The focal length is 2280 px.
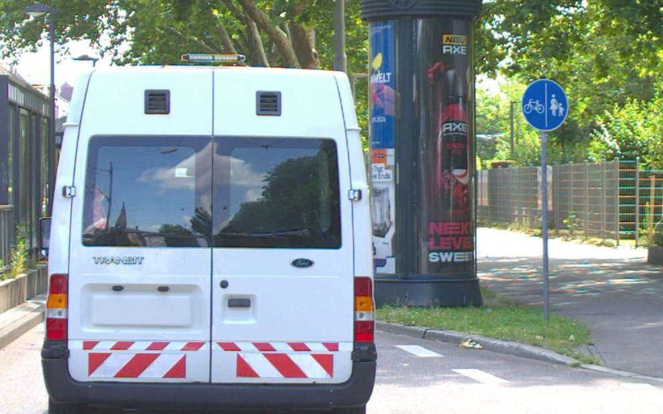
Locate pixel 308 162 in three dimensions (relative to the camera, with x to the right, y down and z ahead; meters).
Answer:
(-0.16, -0.30, 15.23)

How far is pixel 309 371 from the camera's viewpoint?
12.7 m

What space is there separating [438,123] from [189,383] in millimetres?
18648

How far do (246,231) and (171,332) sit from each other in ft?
8.48

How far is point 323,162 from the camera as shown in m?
15.2

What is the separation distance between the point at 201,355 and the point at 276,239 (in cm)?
271

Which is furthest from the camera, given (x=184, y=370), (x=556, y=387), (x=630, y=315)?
(x=630, y=315)

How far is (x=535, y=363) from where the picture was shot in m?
22.2

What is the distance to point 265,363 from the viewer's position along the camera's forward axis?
1263 centimetres

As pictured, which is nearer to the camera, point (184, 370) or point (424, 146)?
point (184, 370)

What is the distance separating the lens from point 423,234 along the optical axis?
3108cm

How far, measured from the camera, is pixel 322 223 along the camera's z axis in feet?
50.1

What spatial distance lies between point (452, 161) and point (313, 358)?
18593 mm

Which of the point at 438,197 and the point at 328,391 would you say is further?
the point at 438,197

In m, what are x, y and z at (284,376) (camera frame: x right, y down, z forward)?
(-0.26, 0.93, 12.59)

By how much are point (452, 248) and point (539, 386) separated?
1098 centimetres

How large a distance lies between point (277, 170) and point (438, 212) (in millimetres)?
15944

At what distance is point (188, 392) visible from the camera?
1256 centimetres

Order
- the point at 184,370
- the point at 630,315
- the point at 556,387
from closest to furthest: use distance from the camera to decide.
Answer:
the point at 184,370 < the point at 556,387 < the point at 630,315

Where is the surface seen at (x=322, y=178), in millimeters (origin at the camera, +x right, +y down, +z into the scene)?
(-65, -195, 15321)

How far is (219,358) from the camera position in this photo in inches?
495

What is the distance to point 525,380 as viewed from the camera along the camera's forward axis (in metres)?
20.6

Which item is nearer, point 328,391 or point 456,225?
point 328,391
